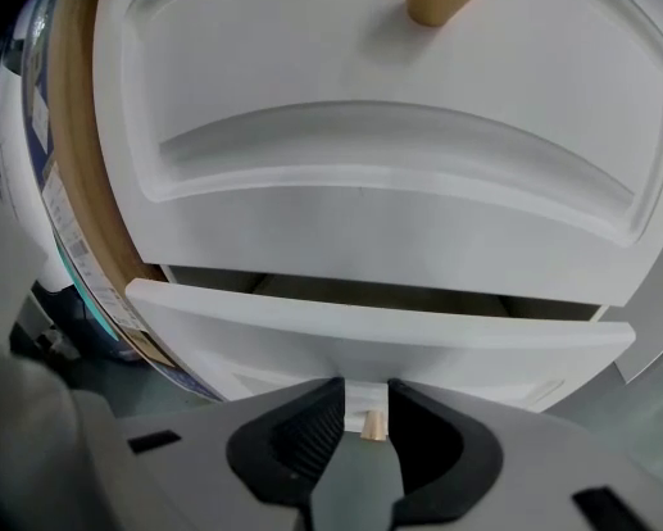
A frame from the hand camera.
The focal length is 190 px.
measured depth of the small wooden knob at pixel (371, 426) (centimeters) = 12
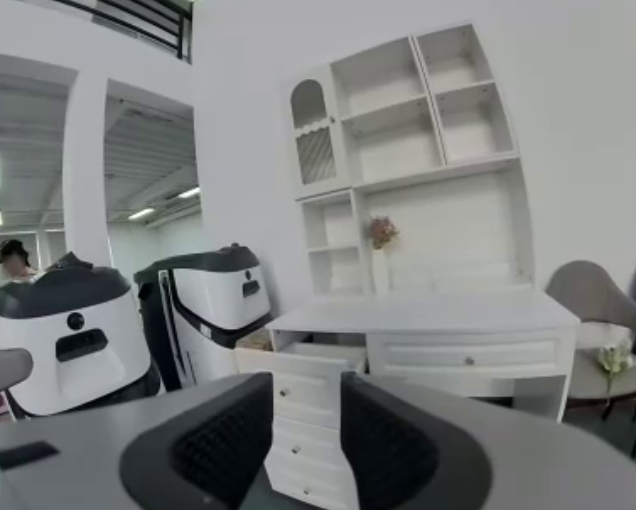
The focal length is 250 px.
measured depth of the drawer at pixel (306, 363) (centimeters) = 65
